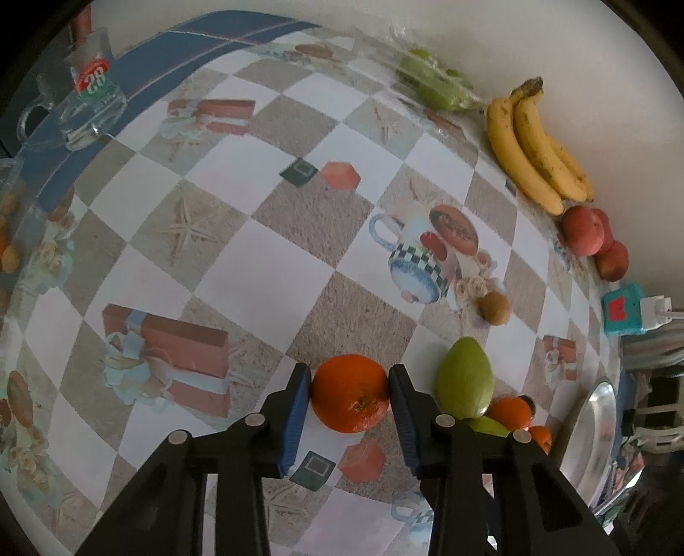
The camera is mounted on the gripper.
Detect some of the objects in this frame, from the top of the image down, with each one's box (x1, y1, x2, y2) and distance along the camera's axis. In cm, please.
- green apple: [417, 75, 463, 111], 21.6 cm
- yellow banana: [487, 77, 563, 215], 22.9 cm
- yellow banana: [514, 91, 587, 201], 20.5 cm
- green pear: [436, 337, 495, 419], 13.9 cm
- green apple: [464, 416, 509, 438], 14.0 cm

